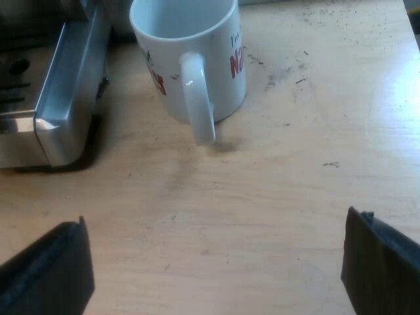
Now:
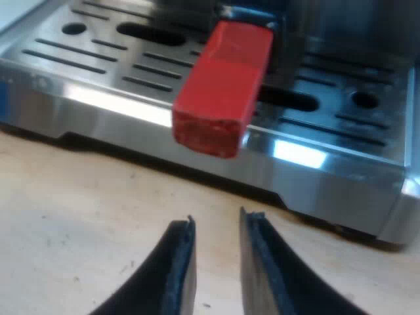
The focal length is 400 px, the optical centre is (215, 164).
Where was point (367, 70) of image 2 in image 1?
[28, 39]
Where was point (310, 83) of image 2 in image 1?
out of view
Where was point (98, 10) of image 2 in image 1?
out of view
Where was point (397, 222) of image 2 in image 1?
[53, 150]
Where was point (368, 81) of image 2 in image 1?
[26, 49]
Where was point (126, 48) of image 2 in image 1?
out of view
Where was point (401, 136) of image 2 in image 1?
[38, 87]
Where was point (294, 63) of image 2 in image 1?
out of view
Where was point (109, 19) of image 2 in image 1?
out of view
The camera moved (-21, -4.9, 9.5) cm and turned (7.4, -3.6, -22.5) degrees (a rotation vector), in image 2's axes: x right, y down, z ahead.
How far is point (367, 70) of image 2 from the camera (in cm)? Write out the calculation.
Same point in image 1: (28, 39)
Lens distortion: small
With the camera's turn undone = (28, 39) rotated by (-7.4, 3.6, 22.5) degrees = (112, 42)
Disparity in x = 112 - 367 = -255 px
Pixels from centre = 112 - 215 = -103 px
Depth = (focal length * move right - pixels from centre * move ahead) / disparity = (400 * (-21) - (-103) * 9.5) / (-255) = (-8400 - (-978.5)) / (-255) = -7421.5 / (-255) = 29.1 cm
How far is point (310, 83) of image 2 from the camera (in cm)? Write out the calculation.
Same point in image 1: out of view, so can't triangulate
Depth ~ 28.1 cm
